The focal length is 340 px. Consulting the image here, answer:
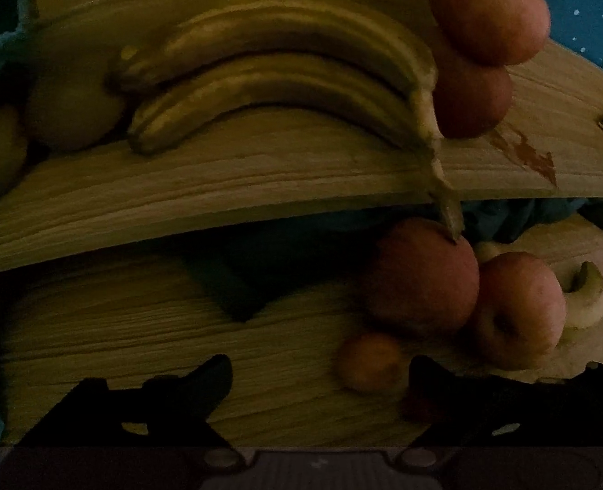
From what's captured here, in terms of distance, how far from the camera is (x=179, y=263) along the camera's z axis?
189mm

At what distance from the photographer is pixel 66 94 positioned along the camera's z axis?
0.376 feet

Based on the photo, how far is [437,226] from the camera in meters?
0.147

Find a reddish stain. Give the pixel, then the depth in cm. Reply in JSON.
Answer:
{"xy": [526, 153], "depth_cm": 18.7}

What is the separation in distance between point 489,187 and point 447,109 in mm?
49

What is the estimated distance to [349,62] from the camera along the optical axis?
0.147m

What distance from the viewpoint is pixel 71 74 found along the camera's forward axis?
4.49 inches

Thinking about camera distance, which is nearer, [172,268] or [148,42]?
[148,42]

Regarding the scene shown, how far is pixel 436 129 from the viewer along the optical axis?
0.130 metres

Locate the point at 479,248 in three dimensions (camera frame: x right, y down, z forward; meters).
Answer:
(0.114, 0.000, 0.196)

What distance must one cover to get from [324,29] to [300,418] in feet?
0.607

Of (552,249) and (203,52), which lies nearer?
(203,52)

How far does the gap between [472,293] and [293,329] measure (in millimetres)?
94

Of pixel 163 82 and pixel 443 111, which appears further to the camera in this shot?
pixel 443 111

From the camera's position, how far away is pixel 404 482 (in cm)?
4.3

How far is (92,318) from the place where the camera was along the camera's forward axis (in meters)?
0.164

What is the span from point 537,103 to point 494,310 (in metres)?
0.213

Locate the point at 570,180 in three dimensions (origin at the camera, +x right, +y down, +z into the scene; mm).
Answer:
(195, -54, 186)

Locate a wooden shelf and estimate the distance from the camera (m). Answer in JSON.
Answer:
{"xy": [272, 180], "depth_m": 0.144}
